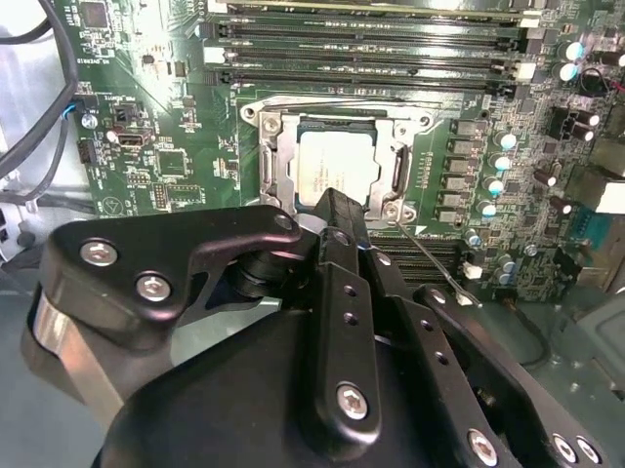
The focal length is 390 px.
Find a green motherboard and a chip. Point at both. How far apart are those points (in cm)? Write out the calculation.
Green motherboard: pixel (216, 104), depth ≈ 20.8 cm
Chip: pixel (96, 19), depth ≈ 18.9 cm
Offset in the image plane ≈ 6.6 cm
Depth offset = 20.8 − 18.9 = 1.9 cm
Distance = √(offset in the image plane² + depth offset²) = √(6.6² + 1.9²) = 6.9 cm
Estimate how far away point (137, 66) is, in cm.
19.9
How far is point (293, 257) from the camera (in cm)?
11.0
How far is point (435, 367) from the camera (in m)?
0.08
